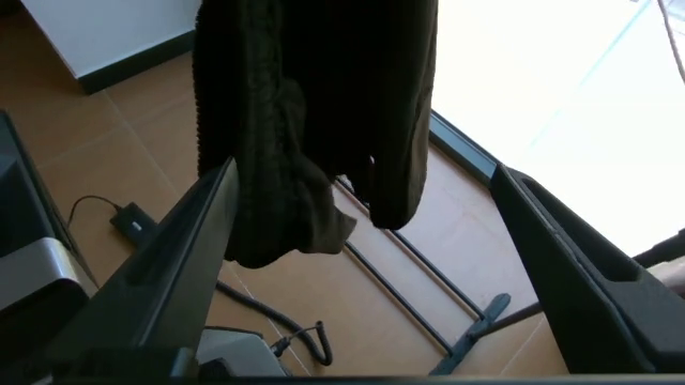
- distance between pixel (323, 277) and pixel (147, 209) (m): 0.73
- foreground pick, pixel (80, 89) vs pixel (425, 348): pixel (425, 348)
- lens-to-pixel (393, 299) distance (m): 1.24
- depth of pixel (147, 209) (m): 1.34
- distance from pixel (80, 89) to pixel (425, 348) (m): 1.90
